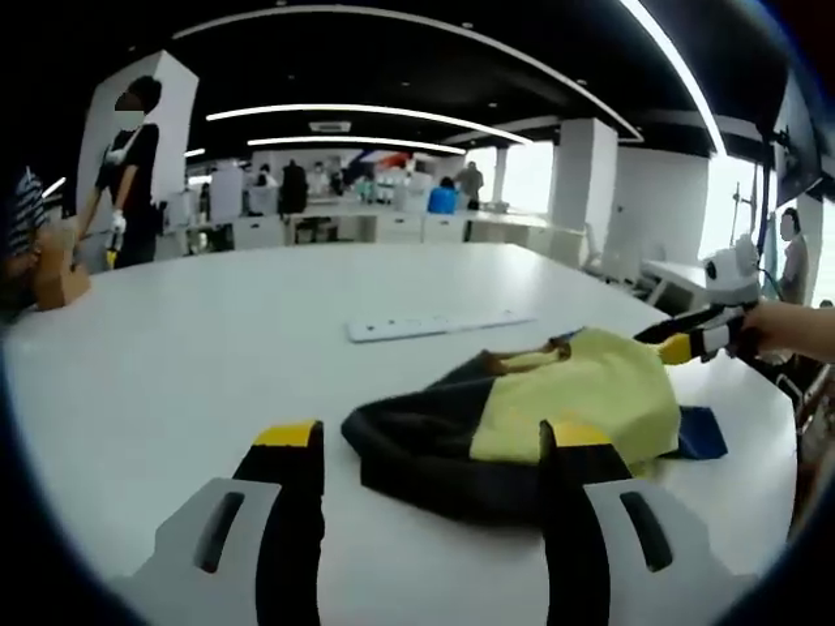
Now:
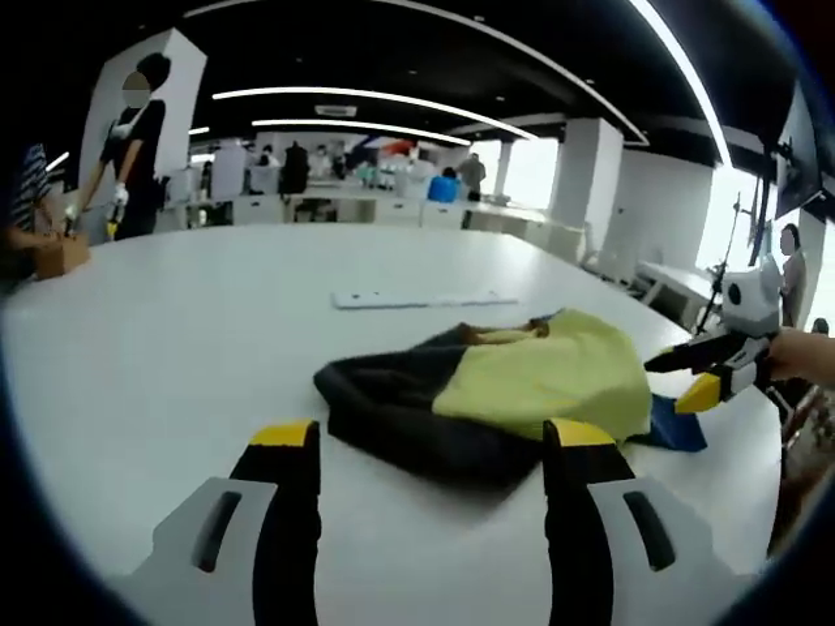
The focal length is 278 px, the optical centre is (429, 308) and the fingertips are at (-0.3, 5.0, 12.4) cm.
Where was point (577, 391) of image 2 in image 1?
[612, 421]
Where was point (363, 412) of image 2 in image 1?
[393, 459]
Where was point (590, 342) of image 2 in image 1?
[617, 363]
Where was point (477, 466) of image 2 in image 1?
[516, 507]
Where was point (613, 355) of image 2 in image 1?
[643, 375]
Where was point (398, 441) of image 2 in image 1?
[436, 490]
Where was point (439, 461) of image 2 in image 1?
[477, 505]
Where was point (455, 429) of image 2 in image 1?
[494, 473]
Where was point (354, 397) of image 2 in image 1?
[382, 443]
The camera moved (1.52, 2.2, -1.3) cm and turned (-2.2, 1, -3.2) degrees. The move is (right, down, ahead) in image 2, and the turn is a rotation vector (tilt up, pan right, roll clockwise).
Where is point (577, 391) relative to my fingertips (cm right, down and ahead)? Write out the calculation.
Same point in image 1: (612, 421)
Lens distortion: too large to triangulate
Estimated depth ≈ 17.4 cm
Right of the camera ≈ 10.7 cm
Down from the camera ≈ 6.0 cm
From the fingertips = (right, down, depth) − fingertips = (10.7, 6.0, 17.4) − (-0.3, 5.0, 12.4) = (11.0, 1.0, 5.0) cm
Is that point where the fingertips would close? no
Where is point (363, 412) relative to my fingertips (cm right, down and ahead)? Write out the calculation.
Same point in image 1: (393, 459)
Lens distortion: too large to triangulate
Estimated depth ≈ 16.7 cm
Right of the camera ≈ -4.3 cm
Down from the camera ≈ 6.7 cm
From the fingertips = (right, down, depth) − fingertips = (-4.3, 6.7, 16.7) − (-0.3, 5.0, 12.4) = (-4.0, 1.7, 4.3) cm
Is that point where the fingertips would close? no
